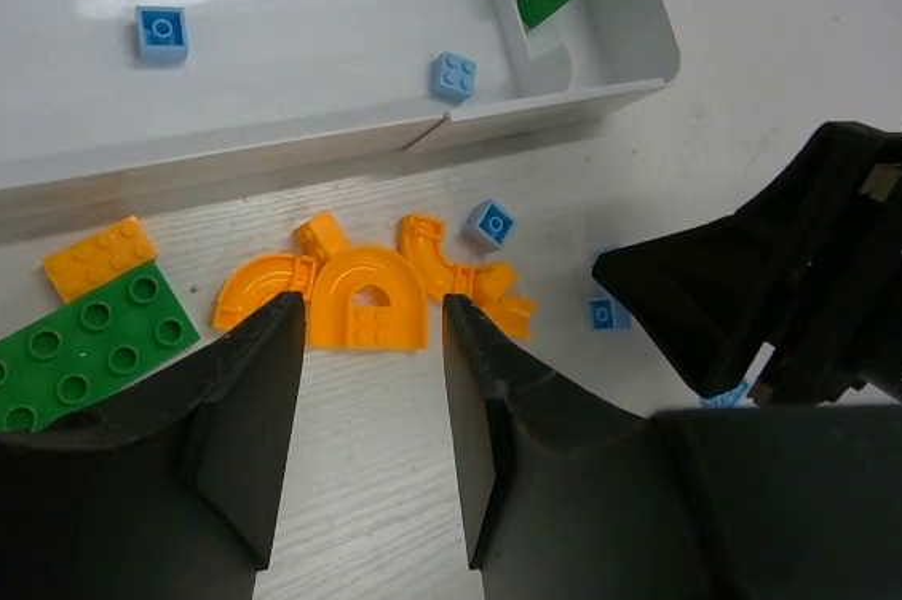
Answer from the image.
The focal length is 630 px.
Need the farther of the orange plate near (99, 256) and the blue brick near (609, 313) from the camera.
the blue brick
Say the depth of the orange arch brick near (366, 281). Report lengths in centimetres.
23.8 centimetres
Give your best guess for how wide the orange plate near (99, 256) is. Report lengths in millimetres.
15 millimetres
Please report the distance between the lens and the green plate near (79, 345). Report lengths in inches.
7.5 inches
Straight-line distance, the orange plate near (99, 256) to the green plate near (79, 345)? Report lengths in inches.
1.1 inches
